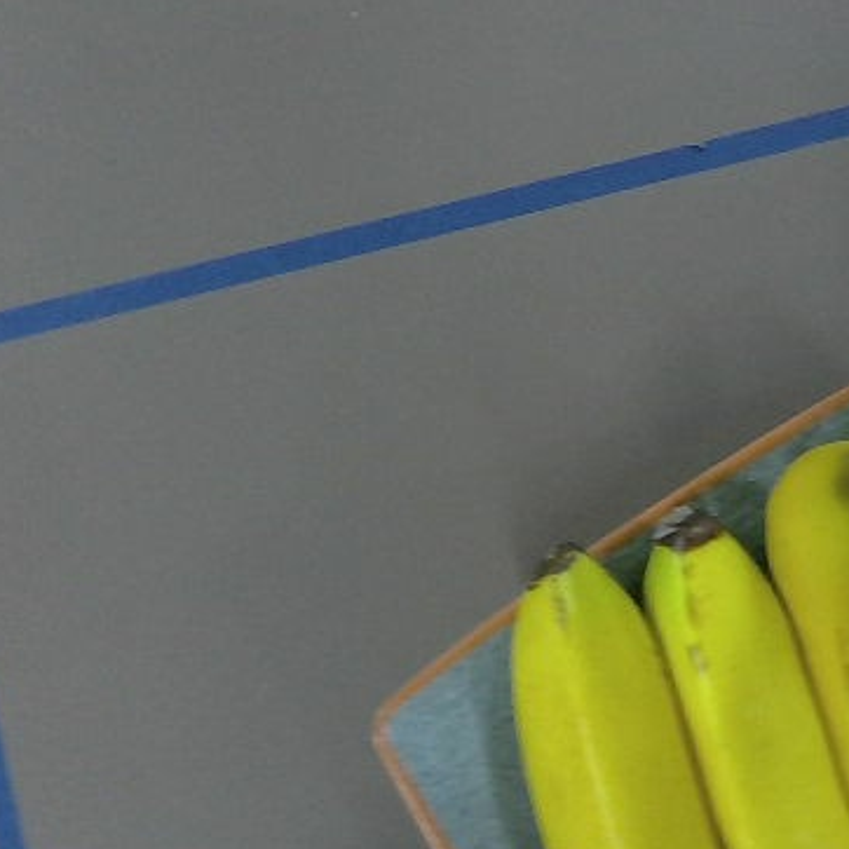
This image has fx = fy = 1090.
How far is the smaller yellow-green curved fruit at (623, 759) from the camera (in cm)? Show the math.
Physical size ≈ 4.2 cm
Opposite edges: (530, 791), (685, 738)
Apparent size = √((685 - 530)² + (791 - 738)²) = 164 px
Depth = focal length · physical size / apparent size = 1090 · 4.2 / 164 = 27.9 cm
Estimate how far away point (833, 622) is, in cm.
27.7
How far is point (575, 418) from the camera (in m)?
0.358
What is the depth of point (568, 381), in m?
0.359
